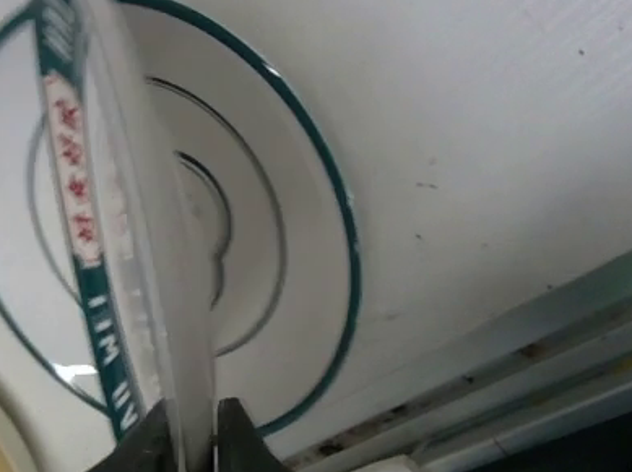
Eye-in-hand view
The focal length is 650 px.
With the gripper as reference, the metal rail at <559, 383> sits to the right.
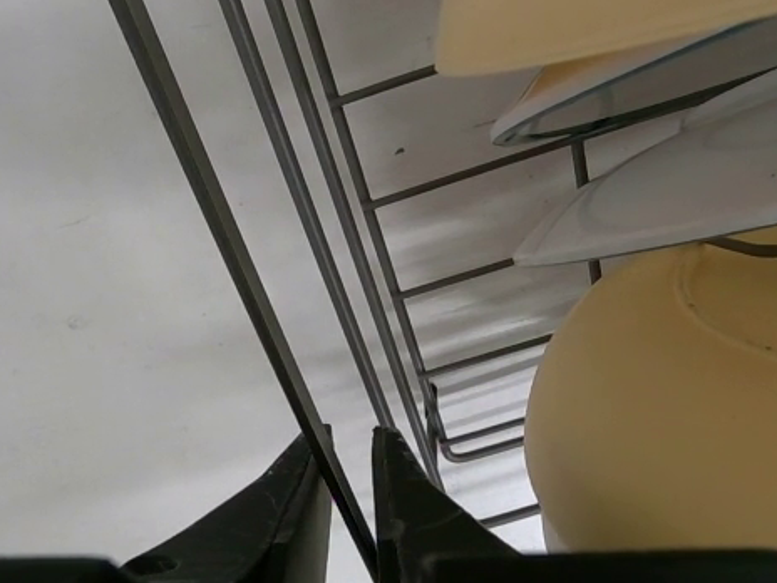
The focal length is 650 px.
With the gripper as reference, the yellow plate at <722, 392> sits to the right.
